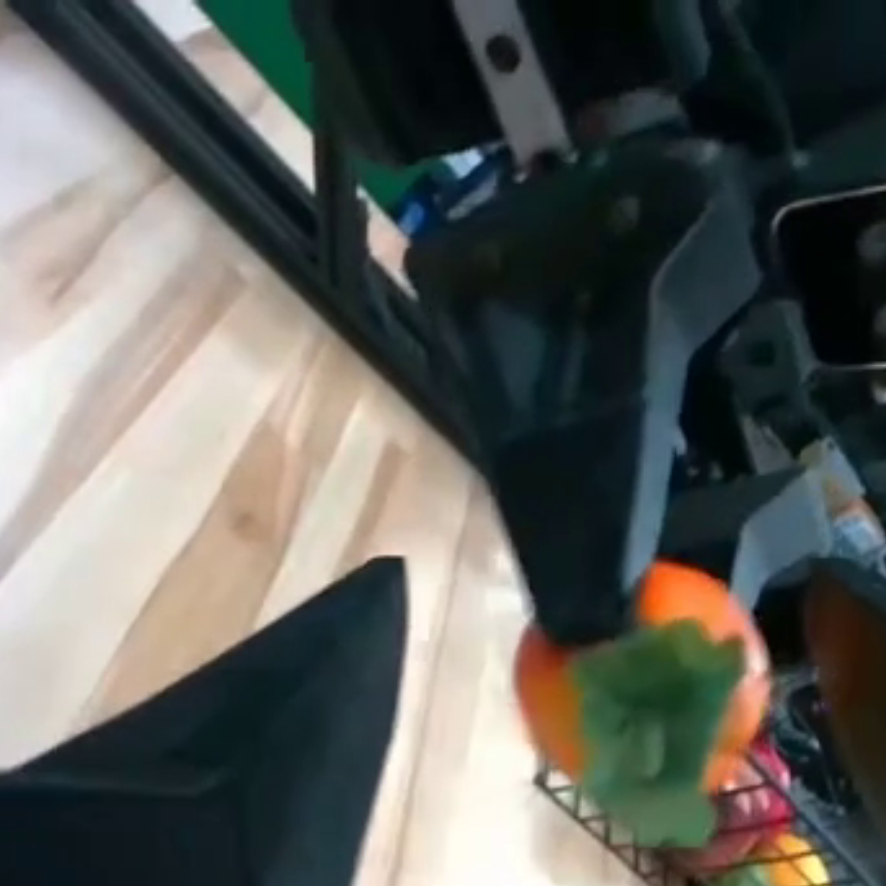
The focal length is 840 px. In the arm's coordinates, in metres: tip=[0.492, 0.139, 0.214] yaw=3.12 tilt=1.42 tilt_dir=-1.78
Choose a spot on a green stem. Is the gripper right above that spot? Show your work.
Green stem: pixel (649, 711)
Where the gripper would land: (630, 599)
Gap right in the picture: about 0.007 m
Gap up in the picture: about -0.012 m
Picture right, in the arm's axes = (cos(yaw), sin(yaw)) = (cos(3.12), sin(3.12)) = (-1.000, 0.022)
Picture up, in the arm's axes = (-sin(yaw), cos(yaw)) = (-0.022, -1.000)
Move = gap right * picture right + gap up * picture up = 0.007 * (-1.000, 0.022) + (-0.012) * (-0.022, -1.000) = (-0.007, 0.012) m
Goal = tip + move = (0.492, 0.139) + (-0.007, 0.012) = (0.485, 0.151) m
Length of the move = sqrt((-0.007)^2 + 0.012^2) = 0.014 m
Lined up (within 0.02 m)? 0.014 < 0.02, so yes
